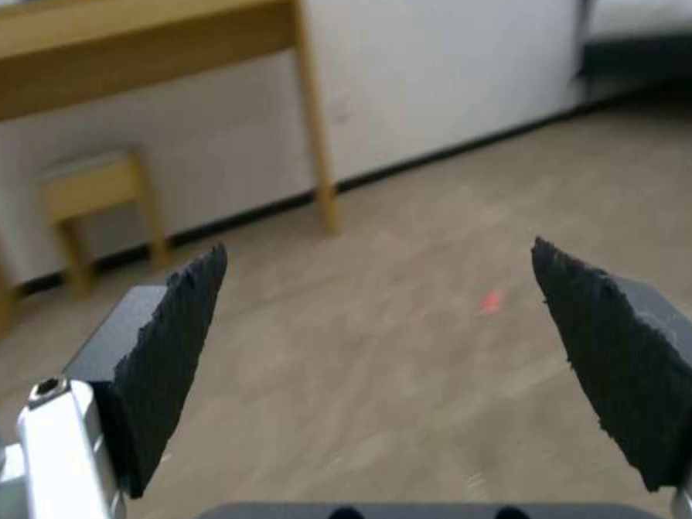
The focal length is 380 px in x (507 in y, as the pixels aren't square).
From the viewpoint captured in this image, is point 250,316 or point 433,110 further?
point 433,110

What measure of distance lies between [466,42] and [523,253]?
118.0 centimetres

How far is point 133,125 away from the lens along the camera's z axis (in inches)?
67.82

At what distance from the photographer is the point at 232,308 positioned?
1.253m

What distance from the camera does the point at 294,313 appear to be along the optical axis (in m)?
1.147

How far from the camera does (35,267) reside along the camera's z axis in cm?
174.8

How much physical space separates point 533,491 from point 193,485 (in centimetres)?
60.6

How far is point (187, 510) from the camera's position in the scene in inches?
26.91

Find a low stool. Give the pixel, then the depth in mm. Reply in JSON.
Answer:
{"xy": [95, 205], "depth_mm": 1513}

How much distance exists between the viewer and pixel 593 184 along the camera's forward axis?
1.423 m

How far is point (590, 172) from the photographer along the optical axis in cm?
150.6

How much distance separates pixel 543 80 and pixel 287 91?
1433mm

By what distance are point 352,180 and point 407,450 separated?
142.8 cm

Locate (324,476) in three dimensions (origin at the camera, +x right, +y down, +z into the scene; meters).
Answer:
(-0.039, 0.295, 0.683)

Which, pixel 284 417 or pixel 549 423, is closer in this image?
pixel 549 423

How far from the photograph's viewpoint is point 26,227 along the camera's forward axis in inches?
67.10

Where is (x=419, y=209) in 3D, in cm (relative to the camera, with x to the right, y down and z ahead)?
(30.9, -15.6, 158.2)

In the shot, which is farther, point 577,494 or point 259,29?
point 259,29
